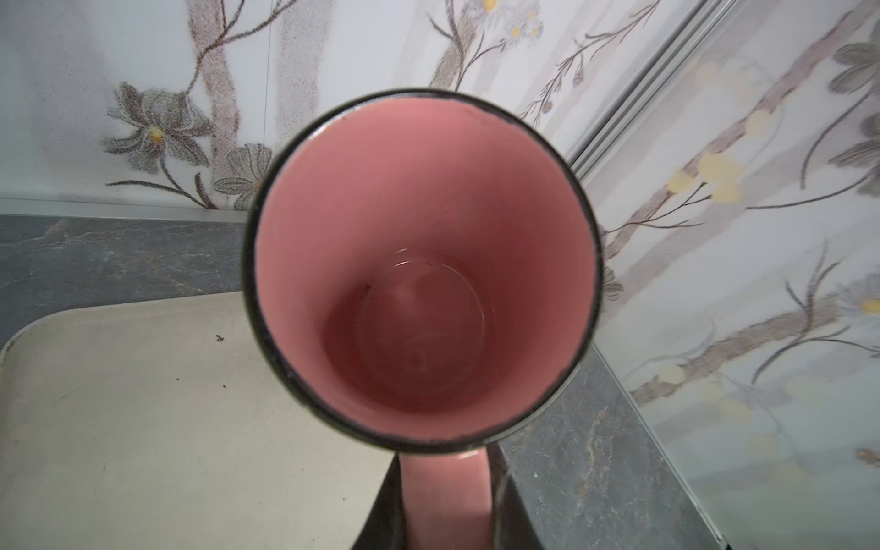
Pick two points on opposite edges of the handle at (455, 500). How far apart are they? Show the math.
Actual span ≈ 2.0 cm
Edge pixels: (403, 504), (491, 498)
Apparent span = sqrt((491 - 403)^2 + (504 - 498)^2) = 88 px
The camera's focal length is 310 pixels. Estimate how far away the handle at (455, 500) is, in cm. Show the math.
Depth = focal length * actual span / apparent span = 310 * 2.0 / 88 = 7.0 cm
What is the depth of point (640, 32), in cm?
50.8
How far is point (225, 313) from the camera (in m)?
0.322
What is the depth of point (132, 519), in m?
0.217
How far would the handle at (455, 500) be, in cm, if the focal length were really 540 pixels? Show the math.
Depth = focal length * actual span / apparent span = 540 * 2.0 / 88 = 12.3 cm
